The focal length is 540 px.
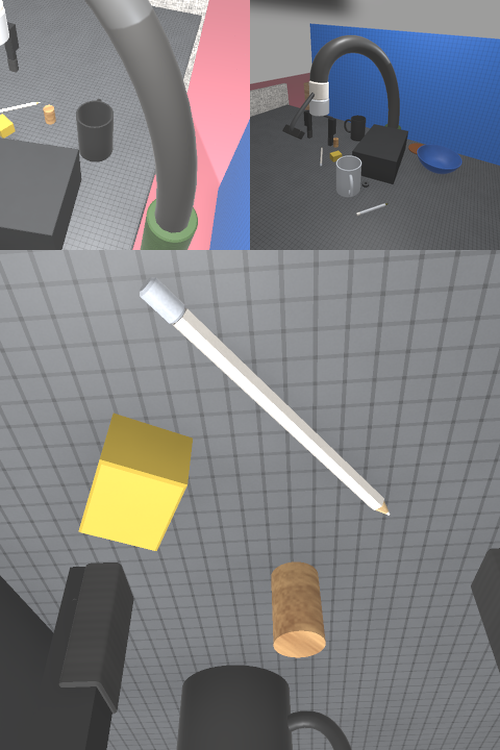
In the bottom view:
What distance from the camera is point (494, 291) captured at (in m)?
0.165

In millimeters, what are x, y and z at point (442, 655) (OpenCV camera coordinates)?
(116, 93, 324)

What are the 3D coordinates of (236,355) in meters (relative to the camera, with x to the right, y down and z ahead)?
(-0.004, -0.048, 0.181)

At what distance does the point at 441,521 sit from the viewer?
23.9cm

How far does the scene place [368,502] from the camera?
0.723 feet

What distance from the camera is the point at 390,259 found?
6.22 inches

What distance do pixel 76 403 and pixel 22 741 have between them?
17.1 cm

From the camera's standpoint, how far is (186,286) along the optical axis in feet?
0.537

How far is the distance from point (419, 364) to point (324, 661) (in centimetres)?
20.4

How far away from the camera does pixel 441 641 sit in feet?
1.026

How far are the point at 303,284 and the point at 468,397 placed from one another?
0.242 ft

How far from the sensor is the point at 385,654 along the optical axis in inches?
12.71

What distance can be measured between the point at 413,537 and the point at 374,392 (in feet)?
0.276

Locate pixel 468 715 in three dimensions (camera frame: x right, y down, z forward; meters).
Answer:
(0.156, 0.154, 0.386)

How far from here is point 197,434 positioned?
0.204 metres

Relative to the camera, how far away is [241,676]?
1.070ft
